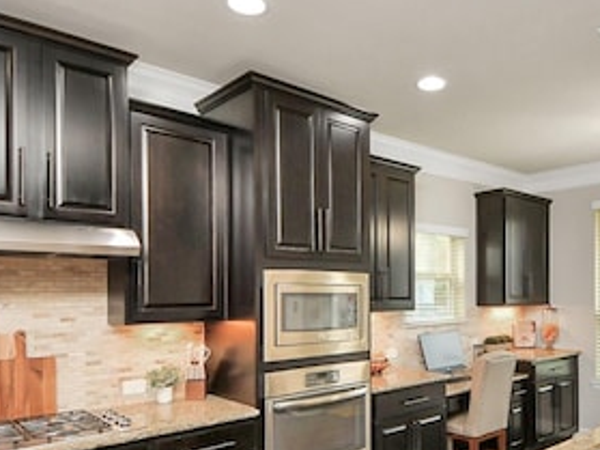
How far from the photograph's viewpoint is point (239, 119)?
10.3 ft

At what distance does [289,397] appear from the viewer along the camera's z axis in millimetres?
2832

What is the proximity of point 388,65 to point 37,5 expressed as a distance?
1.65m

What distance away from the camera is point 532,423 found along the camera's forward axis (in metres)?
4.40

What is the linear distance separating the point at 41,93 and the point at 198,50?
80 cm

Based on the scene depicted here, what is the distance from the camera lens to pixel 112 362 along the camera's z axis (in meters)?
3.01

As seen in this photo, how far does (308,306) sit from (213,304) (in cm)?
51

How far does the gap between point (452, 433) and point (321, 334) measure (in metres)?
1.70

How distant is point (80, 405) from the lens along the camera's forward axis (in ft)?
9.47

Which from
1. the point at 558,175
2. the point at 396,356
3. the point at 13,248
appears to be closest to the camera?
the point at 13,248

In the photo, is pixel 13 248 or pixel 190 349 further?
pixel 190 349

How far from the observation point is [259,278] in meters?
2.86

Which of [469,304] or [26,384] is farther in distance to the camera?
[469,304]

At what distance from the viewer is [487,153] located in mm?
4877

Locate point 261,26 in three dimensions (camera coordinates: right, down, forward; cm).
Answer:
(-15, -90, 276)

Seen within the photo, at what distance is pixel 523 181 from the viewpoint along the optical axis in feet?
18.6

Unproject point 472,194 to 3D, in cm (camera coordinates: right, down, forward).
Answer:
(171, -27, 518)

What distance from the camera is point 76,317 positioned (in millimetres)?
2941

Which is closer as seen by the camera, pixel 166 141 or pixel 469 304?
pixel 166 141

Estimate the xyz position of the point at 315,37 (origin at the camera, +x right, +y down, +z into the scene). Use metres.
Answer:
(0.11, -0.89, 2.83)

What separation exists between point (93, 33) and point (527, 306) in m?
4.55

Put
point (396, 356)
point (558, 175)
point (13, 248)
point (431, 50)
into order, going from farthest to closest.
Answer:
point (558, 175), point (396, 356), point (431, 50), point (13, 248)

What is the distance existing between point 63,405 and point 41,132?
1316mm
